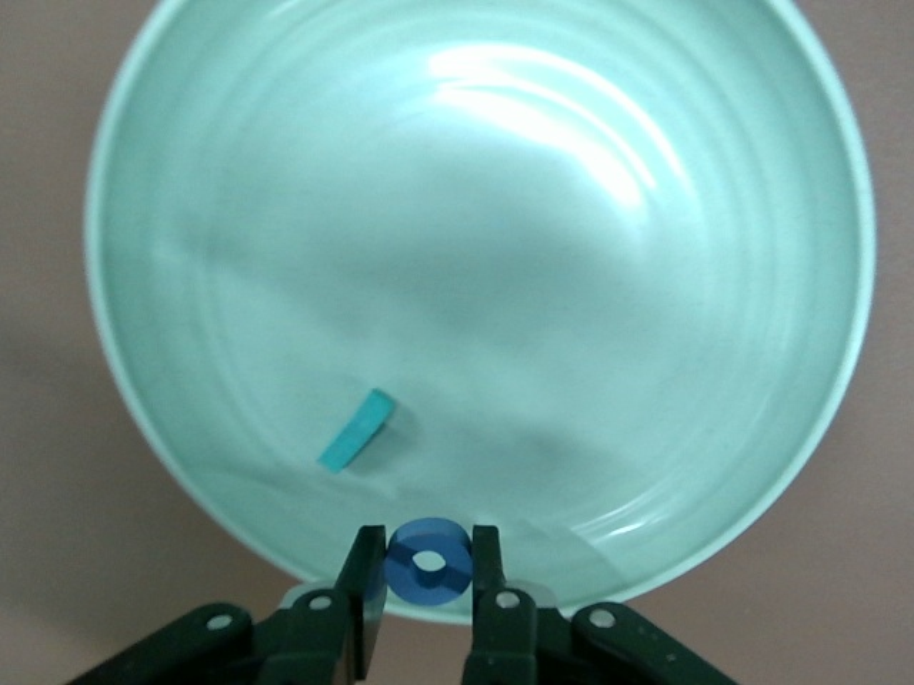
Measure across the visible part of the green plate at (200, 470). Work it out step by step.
Actual span ≈ 19.8 cm
Edges: (93, 305), (869, 305)
Span in pixels = 869 - 93 = 776 px
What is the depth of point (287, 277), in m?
0.16
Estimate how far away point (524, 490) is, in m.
0.18
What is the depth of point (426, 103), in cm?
14.4
